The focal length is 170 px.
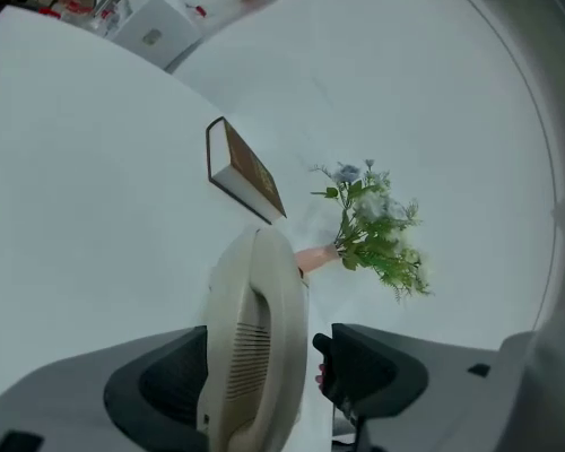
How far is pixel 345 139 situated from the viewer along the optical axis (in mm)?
477

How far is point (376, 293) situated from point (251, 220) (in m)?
0.528

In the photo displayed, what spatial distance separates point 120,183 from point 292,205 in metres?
0.463

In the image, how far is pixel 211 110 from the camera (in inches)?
15.17

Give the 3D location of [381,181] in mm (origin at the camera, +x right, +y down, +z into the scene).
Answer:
(223, -103, 356)

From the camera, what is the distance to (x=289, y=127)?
49.5 cm

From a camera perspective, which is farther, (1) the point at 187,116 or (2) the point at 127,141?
(1) the point at 187,116

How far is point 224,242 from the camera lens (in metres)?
0.215

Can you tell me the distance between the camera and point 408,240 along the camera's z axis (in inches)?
12.40

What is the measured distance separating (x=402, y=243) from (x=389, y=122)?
1.273 ft

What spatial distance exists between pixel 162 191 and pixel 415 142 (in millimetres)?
653

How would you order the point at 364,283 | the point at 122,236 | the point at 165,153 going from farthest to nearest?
the point at 364,283 > the point at 165,153 > the point at 122,236

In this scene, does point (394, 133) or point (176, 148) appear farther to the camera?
point (394, 133)

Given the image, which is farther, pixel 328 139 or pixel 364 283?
pixel 364 283

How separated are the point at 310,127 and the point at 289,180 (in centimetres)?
17.6

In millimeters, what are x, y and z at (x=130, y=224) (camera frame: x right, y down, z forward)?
(-116, -3, 103)

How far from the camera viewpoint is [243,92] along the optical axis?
0.493 metres

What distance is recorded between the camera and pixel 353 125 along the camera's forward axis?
46.6cm

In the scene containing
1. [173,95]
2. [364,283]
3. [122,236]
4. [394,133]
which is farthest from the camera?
[364,283]

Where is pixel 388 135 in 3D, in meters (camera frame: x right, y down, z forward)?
(0.324, -0.282, 0.454)

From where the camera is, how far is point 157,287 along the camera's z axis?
103 mm

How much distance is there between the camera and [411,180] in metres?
0.466

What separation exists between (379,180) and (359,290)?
39.9 centimetres
